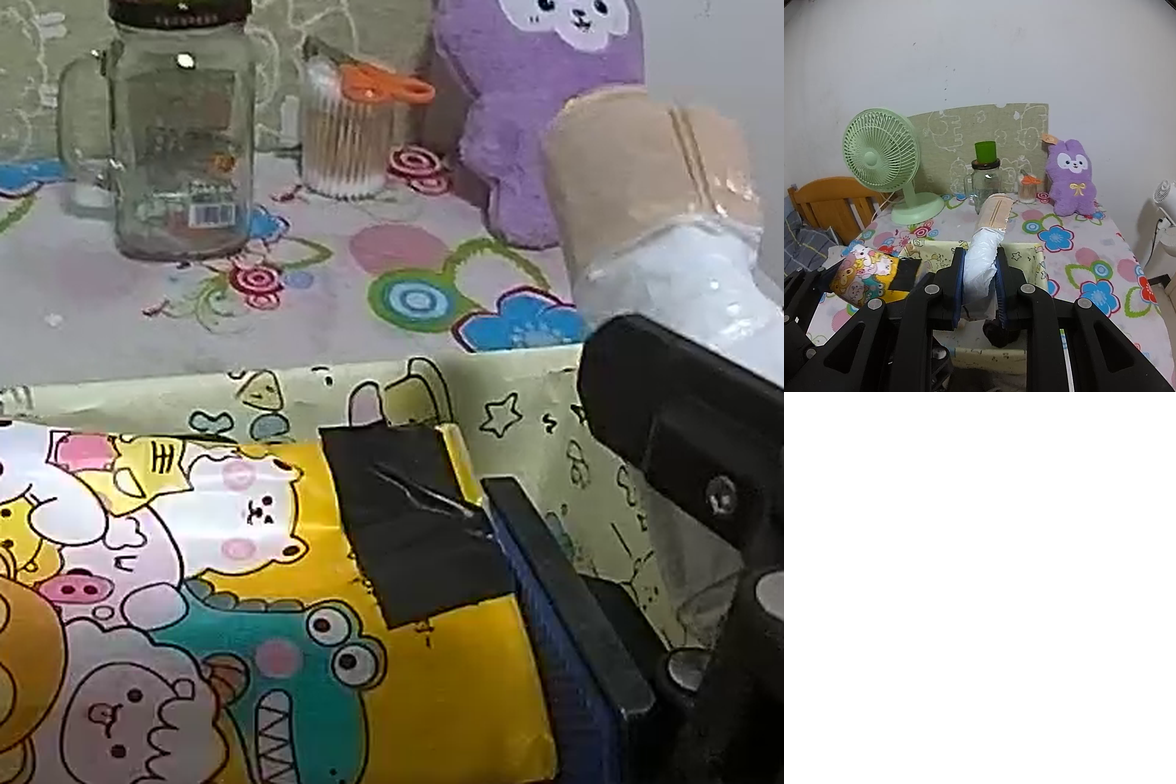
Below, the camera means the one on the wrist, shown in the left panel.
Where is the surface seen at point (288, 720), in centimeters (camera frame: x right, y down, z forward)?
(-0.9, 3.2, 8.5)

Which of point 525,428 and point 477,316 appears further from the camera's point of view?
point 477,316

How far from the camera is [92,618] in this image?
0.284ft

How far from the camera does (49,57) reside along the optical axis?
504 mm

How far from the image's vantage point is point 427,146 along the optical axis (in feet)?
1.988

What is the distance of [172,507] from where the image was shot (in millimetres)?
99

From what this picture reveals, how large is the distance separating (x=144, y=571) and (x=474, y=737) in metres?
0.039

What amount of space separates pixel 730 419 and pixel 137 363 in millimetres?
329

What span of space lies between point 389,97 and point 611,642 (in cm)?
42.5

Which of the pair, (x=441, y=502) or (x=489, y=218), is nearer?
(x=441, y=502)

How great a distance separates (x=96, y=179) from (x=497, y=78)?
0.250 meters

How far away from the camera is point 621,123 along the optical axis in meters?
0.145

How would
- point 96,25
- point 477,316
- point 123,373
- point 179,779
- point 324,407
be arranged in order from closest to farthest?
point 179,779
point 324,407
point 123,373
point 477,316
point 96,25

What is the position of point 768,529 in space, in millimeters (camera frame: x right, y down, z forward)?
(37, 14, 83)

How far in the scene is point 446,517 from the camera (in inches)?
4.19

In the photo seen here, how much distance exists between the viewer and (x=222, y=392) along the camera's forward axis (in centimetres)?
23.6

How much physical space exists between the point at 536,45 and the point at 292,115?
17.3 centimetres

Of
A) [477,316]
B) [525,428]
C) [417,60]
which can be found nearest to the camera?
[525,428]

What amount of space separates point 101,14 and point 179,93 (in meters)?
0.149

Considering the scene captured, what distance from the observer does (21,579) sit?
88 millimetres

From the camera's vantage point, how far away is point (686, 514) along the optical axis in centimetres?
10.2

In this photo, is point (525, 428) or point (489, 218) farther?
point (489, 218)

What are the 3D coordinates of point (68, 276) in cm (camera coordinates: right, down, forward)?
(-16.5, -5.8, 44.0)
